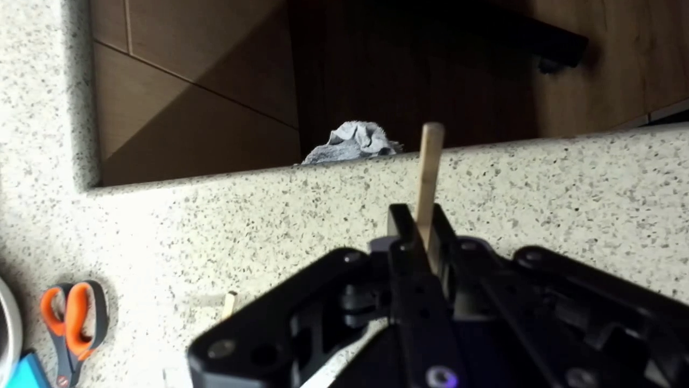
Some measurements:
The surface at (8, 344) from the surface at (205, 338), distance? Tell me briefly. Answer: Around 18.1 in.
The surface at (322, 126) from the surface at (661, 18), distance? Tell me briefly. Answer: Around 37.0 in.
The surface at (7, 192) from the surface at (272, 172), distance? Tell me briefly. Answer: Around 12.4 in.
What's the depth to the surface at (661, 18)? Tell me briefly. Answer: I'd estimate 40.1 in.
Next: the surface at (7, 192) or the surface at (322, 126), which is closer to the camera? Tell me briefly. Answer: I'd say the surface at (7, 192).
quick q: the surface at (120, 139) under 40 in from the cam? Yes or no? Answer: yes
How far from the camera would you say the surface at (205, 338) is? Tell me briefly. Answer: That's 3.5 in.
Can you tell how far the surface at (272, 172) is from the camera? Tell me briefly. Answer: About 14.2 in.
